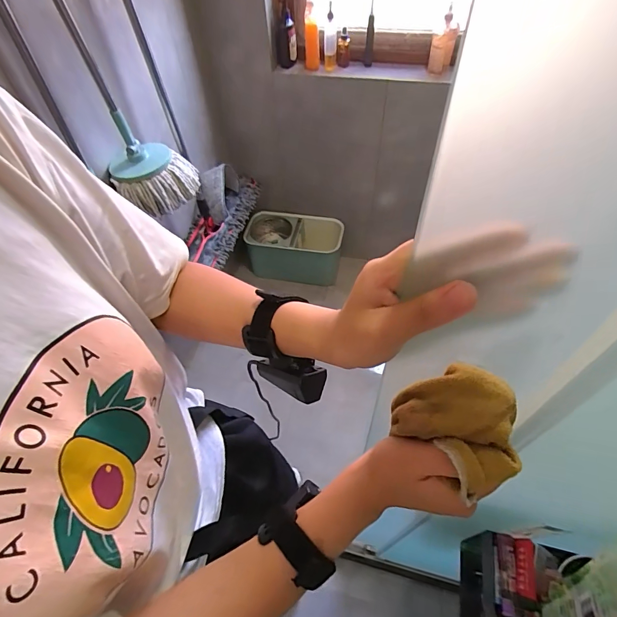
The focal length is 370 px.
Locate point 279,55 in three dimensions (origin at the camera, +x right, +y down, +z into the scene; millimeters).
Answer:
(-112, -980, 1431)

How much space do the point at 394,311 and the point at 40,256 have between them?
0.696 ft

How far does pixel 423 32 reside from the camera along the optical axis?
126.2cm

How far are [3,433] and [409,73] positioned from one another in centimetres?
148.1

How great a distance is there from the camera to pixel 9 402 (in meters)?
0.191

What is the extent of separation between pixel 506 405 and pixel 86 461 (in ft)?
0.863

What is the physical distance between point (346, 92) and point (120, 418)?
1.494 metres

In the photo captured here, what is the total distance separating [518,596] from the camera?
45.1cm

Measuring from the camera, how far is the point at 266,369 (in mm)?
364

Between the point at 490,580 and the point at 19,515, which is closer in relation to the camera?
the point at 19,515

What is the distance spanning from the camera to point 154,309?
0.355 metres

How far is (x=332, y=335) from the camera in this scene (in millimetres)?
249

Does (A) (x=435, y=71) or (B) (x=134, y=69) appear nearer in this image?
(B) (x=134, y=69)

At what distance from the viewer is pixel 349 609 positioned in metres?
1.221

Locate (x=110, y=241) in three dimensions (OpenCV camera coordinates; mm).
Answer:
(-154, -52, 288)

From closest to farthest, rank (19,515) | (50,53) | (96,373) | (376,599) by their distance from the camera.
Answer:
(19,515) → (96,373) → (50,53) → (376,599)

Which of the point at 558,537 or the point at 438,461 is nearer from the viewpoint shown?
the point at 438,461

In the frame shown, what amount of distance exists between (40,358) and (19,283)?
0.043 metres

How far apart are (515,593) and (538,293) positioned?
0.463m

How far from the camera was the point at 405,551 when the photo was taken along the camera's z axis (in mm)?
1130

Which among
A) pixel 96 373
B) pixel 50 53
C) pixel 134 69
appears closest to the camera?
pixel 96 373

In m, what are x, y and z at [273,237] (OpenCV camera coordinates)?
(-0.184, -0.368, 1.924)

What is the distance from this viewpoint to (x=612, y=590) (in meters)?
0.328
